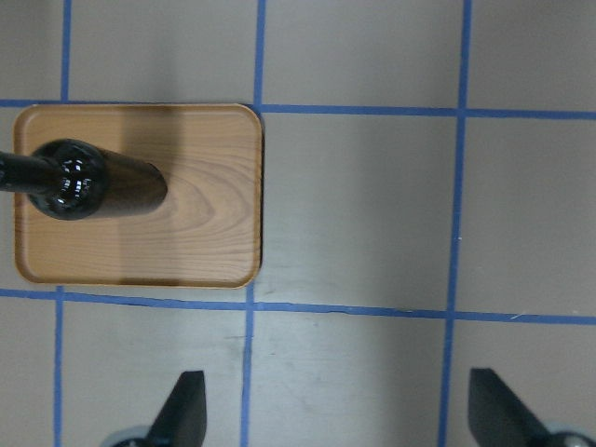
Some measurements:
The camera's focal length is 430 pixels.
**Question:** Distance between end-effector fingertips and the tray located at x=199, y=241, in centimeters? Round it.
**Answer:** 39 centimeters

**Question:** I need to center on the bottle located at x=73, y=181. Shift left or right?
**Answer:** left

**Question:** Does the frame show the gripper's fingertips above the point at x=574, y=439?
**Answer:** yes

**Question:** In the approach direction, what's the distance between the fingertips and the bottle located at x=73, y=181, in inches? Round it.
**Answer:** 8 inches

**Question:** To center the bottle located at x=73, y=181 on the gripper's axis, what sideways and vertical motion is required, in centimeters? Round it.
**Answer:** left 20 centimeters and up 7 centimeters

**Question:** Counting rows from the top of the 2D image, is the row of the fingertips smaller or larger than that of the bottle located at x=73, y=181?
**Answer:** larger

